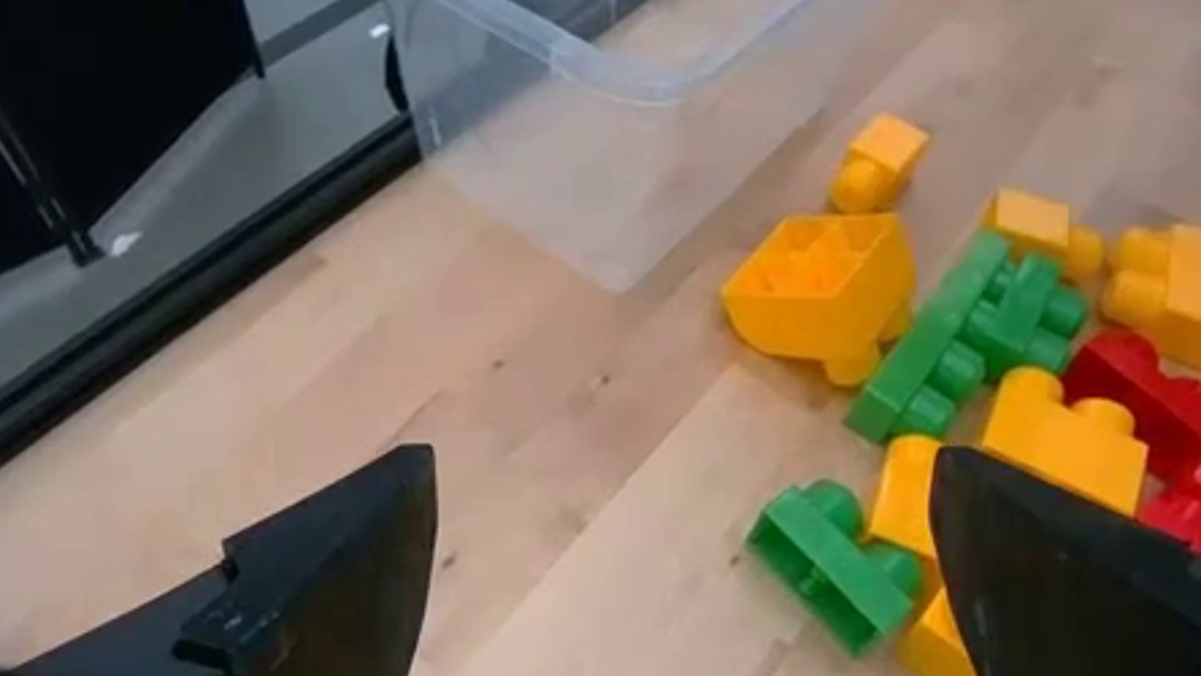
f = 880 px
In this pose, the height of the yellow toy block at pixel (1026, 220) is 2.9 cm.
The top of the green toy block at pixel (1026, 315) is 3.0 cm above the table.
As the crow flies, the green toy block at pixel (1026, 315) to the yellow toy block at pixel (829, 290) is 10.3 cm.
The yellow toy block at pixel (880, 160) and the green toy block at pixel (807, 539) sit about 22.2 cm from each other.
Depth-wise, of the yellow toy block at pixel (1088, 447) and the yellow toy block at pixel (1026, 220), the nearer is the yellow toy block at pixel (1088, 447).
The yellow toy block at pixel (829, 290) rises 6.1 cm from the table.
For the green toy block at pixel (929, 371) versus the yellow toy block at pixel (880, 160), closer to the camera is the green toy block.
